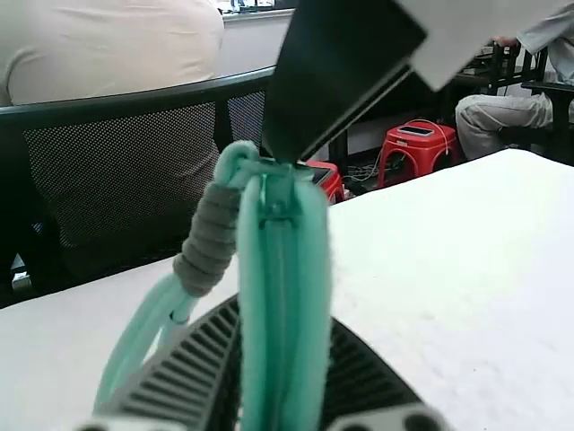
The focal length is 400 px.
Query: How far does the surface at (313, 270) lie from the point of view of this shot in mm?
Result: 100 mm
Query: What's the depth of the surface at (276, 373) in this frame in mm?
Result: 97 mm
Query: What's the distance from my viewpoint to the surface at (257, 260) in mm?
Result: 102 mm
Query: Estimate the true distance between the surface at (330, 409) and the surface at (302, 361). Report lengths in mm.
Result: 12 mm
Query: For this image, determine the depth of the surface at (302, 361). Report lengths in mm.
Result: 96 mm
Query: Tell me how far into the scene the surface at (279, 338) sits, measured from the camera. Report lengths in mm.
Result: 98 mm
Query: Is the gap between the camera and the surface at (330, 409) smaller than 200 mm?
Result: yes
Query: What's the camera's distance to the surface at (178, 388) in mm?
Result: 91 mm
